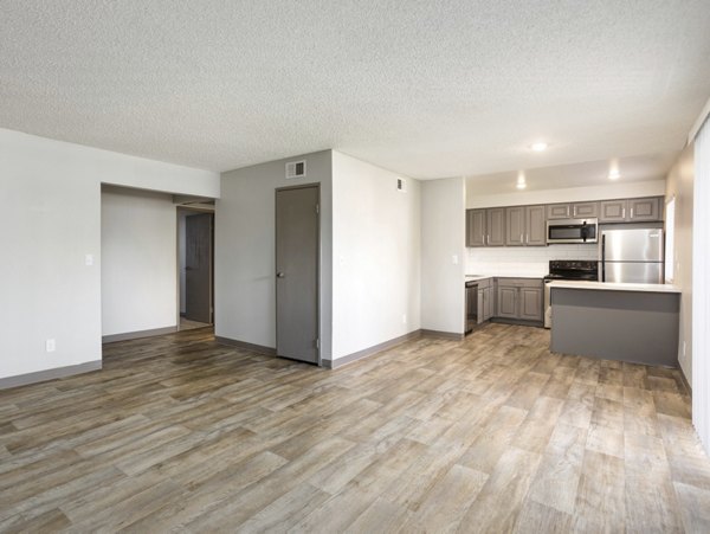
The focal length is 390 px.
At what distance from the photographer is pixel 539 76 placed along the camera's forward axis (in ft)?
8.26

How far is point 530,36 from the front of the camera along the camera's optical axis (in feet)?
6.76

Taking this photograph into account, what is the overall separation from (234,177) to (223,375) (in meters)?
2.76

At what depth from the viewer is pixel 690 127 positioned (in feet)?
11.5

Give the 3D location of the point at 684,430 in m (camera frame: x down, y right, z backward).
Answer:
(1.20, 2.42, -2.86)

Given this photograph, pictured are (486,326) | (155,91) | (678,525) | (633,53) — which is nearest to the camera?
(678,525)

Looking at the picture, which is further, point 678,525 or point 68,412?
point 68,412

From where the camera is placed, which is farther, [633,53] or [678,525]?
[633,53]

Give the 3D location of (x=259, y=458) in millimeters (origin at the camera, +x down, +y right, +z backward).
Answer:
(1205, -599, -2449)

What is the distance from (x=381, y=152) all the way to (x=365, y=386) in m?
2.56

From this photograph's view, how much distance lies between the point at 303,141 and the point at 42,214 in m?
2.76

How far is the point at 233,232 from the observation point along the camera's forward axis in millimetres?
5484

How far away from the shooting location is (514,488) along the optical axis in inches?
84.1

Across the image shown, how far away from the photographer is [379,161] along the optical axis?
488 centimetres

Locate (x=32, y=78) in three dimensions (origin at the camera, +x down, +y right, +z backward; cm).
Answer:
(-125, -214, -259)

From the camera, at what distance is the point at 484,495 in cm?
207

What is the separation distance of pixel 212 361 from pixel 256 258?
1408 millimetres

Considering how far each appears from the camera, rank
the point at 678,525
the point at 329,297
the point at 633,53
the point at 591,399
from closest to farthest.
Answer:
the point at 678,525 < the point at 633,53 < the point at 591,399 < the point at 329,297

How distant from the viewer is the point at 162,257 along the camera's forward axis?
6418 millimetres

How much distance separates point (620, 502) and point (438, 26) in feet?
8.59

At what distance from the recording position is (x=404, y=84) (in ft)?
8.73

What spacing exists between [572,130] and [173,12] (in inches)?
133

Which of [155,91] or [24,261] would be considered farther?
[24,261]
